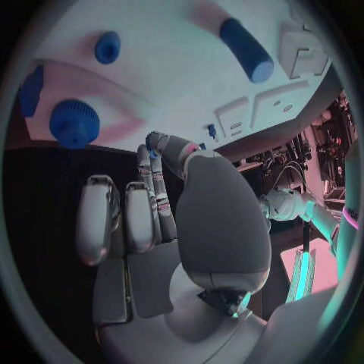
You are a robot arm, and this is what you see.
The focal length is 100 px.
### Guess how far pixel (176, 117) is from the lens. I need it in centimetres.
Around 13.4 centimetres.

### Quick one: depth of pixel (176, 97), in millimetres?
97 millimetres.

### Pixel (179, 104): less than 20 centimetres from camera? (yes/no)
yes

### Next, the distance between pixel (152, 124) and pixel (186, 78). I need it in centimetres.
roughly 7.5 centimetres

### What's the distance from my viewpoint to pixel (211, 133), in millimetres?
Close to 171 millimetres.

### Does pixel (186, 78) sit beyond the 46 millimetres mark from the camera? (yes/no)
yes

